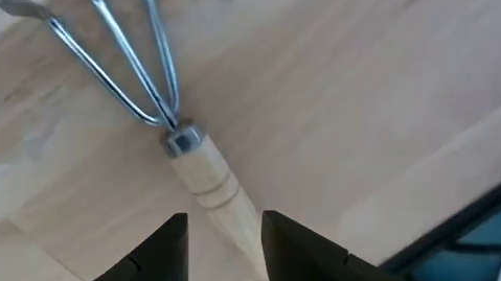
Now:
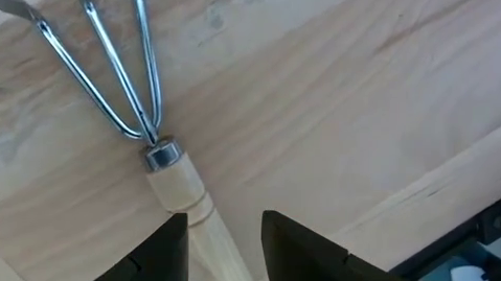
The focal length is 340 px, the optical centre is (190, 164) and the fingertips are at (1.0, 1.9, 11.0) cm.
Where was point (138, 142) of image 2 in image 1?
[158, 128]
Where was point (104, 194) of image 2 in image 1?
[131, 181]
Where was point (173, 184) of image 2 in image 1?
[196, 167]
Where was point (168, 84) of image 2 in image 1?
[183, 64]
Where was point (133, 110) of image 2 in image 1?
[149, 96]
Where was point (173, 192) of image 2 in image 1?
[196, 176]
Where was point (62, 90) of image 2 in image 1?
[78, 84]
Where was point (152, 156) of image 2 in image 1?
[173, 141]
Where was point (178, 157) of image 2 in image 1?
[199, 140]
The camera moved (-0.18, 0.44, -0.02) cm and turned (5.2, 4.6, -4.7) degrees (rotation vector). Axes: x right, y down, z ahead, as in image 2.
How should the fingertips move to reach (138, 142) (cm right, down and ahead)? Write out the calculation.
Same point in image 1: (158, 128)
Lens distortion: small
Without the rotation = (158, 128) rotated by (-5.2, -4.6, 4.7) degrees = (132, 155)
Parallax in y = 155 - 142 = 13 px
Pixels from centre = 155 - 164 = -9 px
Depth = (focal length × move down - pixels from centre × move ahead) / parallax = (340 × 0.44 - (-9) × (-0.02)) / 13 = (149.6 - 0.18) / 13 = 149.42 / 13 = 11.5 cm
Right of the camera = (x - centre x) × depth / focal length = (138 - 190) × 11.5 / 340 = -1.8 cm
Down from the camera = (y - centre y) × depth / focal length = (142 - 164) × 11.5 / 340 = -0.7 cm
From the fingertips = (right, down, depth) - fingertips = (-1.8, -0.7, 11.5) - (1.0, 1.9, 11.0) = (-2.8, -2.6, 0.5) cm
Between the fingers? no
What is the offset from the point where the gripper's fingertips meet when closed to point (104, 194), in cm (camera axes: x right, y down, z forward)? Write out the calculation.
Same point in image 1: (131, 181)
Lens distortion: small
Without the rotation = (131, 181) rotated by (-5.2, -4.6, 4.7) degrees = (99, 207)
Parallax in y = 207 - 194 = 13 px
Pixels from centre = 207 - 164 = 43 px
Depth = (focal length × move down - pixels from centre × move ahead) / parallax = (340 × 0.44 - 43 × (-0.02)) / 13 = (149.6 - (-0.86)) / 13 = 150.46 / 13 = 11.6 cm
Right of the camera = (x - centre x) × depth / focal length = (104 - 190) × 11.6 / 340 = -2.9 cm
Down from the camera = (y - centre y) × depth / focal length = (194 - 164) × 11.6 / 340 = 1.0 cm
From the fingertips = (right, down, depth) - fingertips = (-2.9, 1.0, 11.6) - (1.0, 1.9, 11.0) = (-3.9, -0.9, 0.6) cm
Between the fingers? maybe
